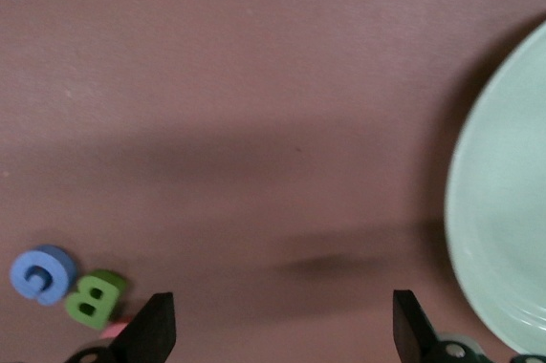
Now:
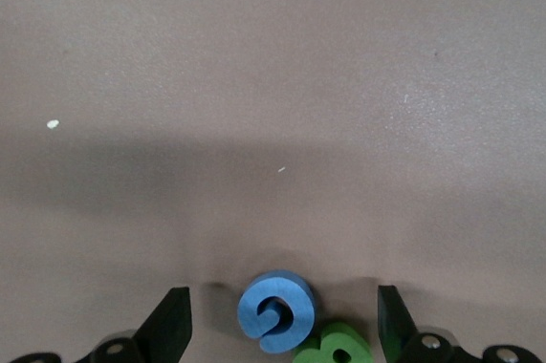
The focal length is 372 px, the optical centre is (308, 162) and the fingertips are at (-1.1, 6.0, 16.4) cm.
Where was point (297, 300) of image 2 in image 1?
[50, 264]
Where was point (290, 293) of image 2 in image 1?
[43, 261]
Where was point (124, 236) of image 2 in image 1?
out of view
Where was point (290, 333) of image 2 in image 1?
[55, 288]
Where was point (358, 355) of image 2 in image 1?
[108, 289]
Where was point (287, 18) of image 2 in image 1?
out of view
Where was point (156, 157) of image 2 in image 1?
out of view
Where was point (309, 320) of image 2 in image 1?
[63, 275]
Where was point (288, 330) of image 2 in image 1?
[53, 286]
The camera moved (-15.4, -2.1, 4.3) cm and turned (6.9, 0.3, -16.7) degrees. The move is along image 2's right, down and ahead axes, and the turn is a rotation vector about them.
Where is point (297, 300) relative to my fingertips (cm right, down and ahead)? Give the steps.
In image 1: (50, 264)
Lens distortion: small
With the camera's turn undone = (50, 264) rotated by (-6.9, -0.3, 16.7) degrees = (14, 231)
Shift in x = 14 − 297 = -283 px
Pixels from centre = 14 − 308 = -294 px
Depth = (focal length × move right − pixels from centre × move ahead) ÷ shift = (372 × (-15.4) − (-294) × 4.3) ÷ (-283) = (-5728.8 − (-1264.2)) ÷ (-283) = -4464.6 ÷ (-283) = 15.8 cm
Right of the camera = (x − centre x) × depth ÷ focal length = (297 − 308) × 15.8 ÷ 372 = -0.5 cm
Down from the camera = (y − centre y) × depth ÷ focal length = (300 − 162) × 15.8 ÷ 372 = 5.9 cm
From the fingertips = (right, down, depth) − fingertips = (-0.5, 5.9, 15.8) − (-1.1, 6.0, 16.4) = (0.6, -0.1, -0.6) cm
Between the fingers? yes
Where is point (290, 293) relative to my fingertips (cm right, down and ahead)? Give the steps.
In image 1: (43, 261)
Lens distortion: small
With the camera's turn undone = (43, 261) rotated by (-6.9, -0.3, 16.7) degrees = (8, 226)
Shift in x = 8 − 290 = -282 px
Pixels from centre = 8 − 308 = -300 px
Depth = (focal length × move right − pixels from centre × move ahead) ÷ shift = (372 × (-15.4) − (-300) × 4.3) ÷ (-282) = (-5728.8 − (-1290)) ÷ (-282) = -4438.8 ÷ (-282) = 15.7 cm
Right of the camera = (x − centre x) × depth ÷ focal length = (290 − 308) × 15.7 ÷ 372 = -0.8 cm
Down from the camera = (y − centre y) × depth ÷ focal length = (293 − 162) × 15.7 ÷ 372 = 5.5 cm
From the fingertips = (right, down, depth) − fingertips = (-0.8, 5.5, 15.7) − (-1.1, 6.0, 16.4) = (0.3, -0.5, -0.7) cm
Between the fingers? yes
